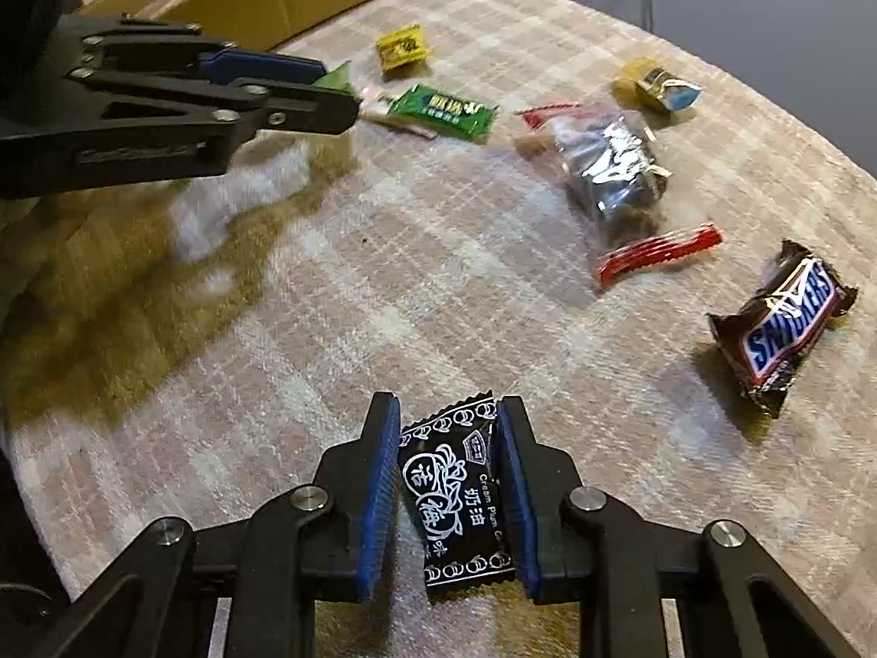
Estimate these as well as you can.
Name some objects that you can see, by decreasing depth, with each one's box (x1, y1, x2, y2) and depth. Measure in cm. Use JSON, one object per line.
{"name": "yellow candy packet", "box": [376, 24, 430, 74], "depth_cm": 23.1}
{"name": "green candy packet", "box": [390, 85, 498, 143], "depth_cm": 20.0}
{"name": "yellow candy packet", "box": [612, 57, 702, 113], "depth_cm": 19.2}
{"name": "clear plastic snack packet", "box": [519, 106, 723, 288], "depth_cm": 15.2}

